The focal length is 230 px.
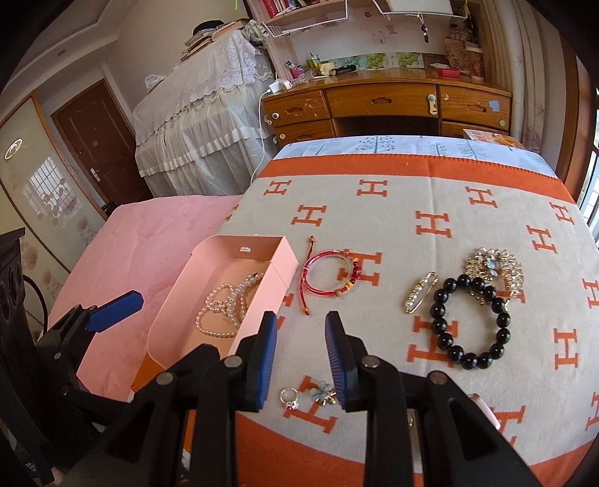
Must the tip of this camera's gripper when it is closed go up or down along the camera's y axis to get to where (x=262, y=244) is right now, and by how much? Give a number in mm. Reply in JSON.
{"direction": "up", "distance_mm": 53}

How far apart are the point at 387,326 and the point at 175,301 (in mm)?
247

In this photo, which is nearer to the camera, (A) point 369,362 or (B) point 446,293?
(A) point 369,362

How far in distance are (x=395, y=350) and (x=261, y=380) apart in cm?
15.0

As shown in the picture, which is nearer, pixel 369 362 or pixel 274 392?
pixel 369 362

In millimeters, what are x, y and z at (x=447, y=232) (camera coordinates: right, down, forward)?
(179, -32, 236)

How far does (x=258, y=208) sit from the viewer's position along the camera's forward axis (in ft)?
1.266

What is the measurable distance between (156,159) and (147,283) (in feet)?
4.840

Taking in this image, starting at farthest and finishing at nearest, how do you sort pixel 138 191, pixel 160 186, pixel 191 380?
pixel 138 191, pixel 160 186, pixel 191 380

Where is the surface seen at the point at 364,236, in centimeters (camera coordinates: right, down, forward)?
(7.8, -2.7, 27.4)

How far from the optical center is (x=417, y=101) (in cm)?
68.1

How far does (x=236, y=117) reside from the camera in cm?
101.6

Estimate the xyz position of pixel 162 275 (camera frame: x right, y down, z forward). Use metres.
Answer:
(-0.406, 0.049, 0.589)

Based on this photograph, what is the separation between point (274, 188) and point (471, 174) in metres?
0.357

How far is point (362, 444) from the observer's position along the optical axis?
135 mm

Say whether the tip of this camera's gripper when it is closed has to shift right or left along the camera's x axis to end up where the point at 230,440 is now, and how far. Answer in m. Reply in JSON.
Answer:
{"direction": "left", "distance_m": 0.019}

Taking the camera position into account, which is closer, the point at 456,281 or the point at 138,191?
the point at 456,281

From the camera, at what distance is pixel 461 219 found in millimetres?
240

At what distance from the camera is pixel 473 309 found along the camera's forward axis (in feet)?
0.564

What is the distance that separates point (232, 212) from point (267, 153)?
959mm

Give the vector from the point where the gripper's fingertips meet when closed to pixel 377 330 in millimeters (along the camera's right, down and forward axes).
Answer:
(71, 30, 68)

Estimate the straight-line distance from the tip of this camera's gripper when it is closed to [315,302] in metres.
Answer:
0.110

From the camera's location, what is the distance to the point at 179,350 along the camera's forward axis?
0.809 ft

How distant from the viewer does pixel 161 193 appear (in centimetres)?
184.4

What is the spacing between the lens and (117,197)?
2.213 meters

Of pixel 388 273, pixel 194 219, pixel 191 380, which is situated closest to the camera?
pixel 191 380

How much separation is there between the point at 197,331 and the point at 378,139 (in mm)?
501
